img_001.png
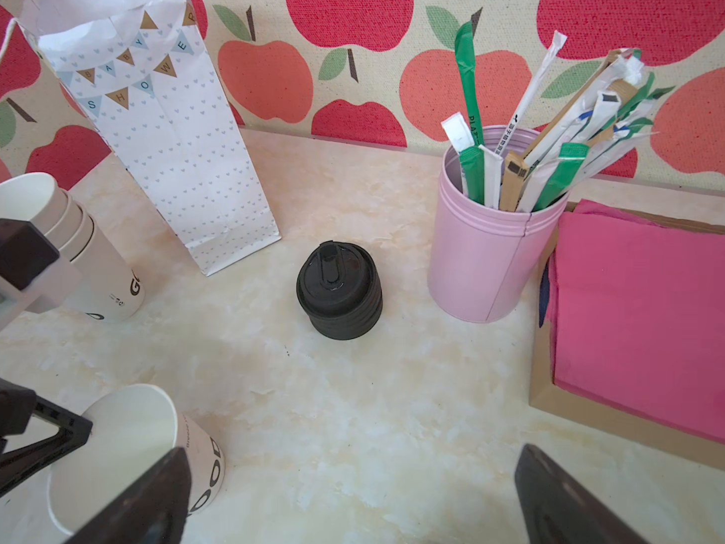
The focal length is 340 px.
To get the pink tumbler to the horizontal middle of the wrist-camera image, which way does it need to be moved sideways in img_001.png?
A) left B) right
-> A
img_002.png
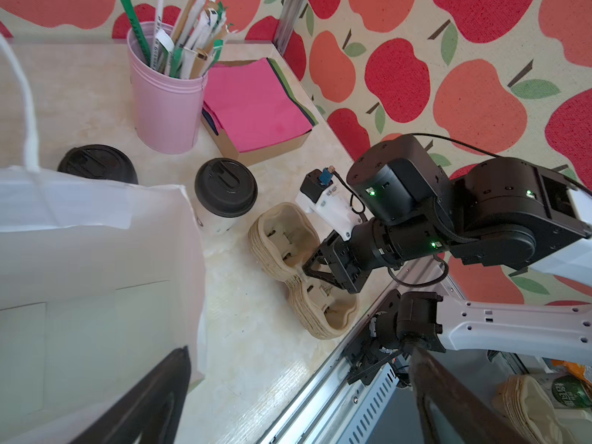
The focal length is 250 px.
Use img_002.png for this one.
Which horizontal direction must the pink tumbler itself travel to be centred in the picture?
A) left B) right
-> B
